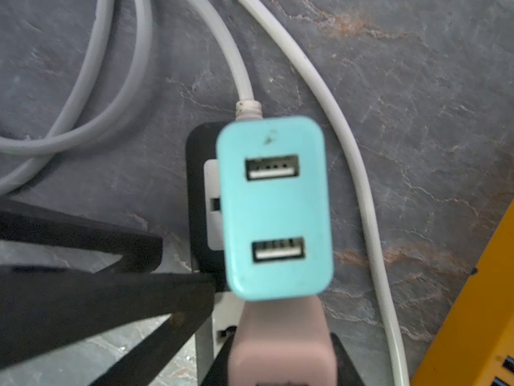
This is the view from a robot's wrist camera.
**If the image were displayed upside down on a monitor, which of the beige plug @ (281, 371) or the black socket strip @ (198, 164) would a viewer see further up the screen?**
the beige plug

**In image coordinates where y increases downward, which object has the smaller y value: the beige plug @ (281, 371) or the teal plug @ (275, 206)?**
the teal plug

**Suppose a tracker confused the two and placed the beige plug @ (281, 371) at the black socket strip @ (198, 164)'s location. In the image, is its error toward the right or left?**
left

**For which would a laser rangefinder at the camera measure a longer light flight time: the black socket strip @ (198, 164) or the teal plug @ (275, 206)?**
the black socket strip

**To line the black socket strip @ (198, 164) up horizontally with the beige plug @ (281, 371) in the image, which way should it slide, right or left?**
right

